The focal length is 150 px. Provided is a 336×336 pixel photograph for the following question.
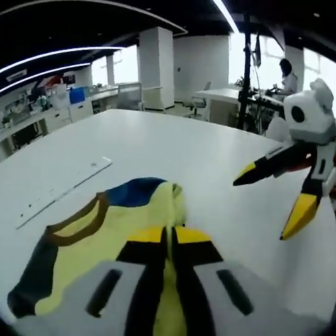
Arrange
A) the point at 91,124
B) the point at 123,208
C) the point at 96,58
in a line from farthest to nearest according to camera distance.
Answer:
the point at 96,58
the point at 91,124
the point at 123,208

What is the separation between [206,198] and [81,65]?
306.85 inches

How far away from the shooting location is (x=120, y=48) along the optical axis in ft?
13.644

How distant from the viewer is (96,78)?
17.318 feet

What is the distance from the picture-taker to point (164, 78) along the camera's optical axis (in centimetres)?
363.1

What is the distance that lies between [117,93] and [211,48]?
3.361m

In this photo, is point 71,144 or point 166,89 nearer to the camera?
point 71,144

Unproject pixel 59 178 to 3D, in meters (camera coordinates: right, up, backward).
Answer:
(-0.277, -0.029, -0.301)

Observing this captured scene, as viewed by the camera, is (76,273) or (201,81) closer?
(76,273)

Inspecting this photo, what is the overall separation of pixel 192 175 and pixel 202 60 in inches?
191.65

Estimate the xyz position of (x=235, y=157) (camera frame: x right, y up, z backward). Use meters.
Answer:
(0.182, 0.027, -0.369)

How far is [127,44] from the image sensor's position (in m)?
4.011

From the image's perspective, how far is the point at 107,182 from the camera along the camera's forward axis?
0.969 ft

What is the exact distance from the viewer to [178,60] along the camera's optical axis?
398.5 centimetres

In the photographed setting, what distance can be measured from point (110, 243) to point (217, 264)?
0.552ft

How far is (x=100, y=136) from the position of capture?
0.510 m

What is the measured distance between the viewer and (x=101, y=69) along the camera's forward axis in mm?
5090

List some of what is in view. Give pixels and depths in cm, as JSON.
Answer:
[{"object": "white table", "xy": [146, 150], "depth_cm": 40.6}]
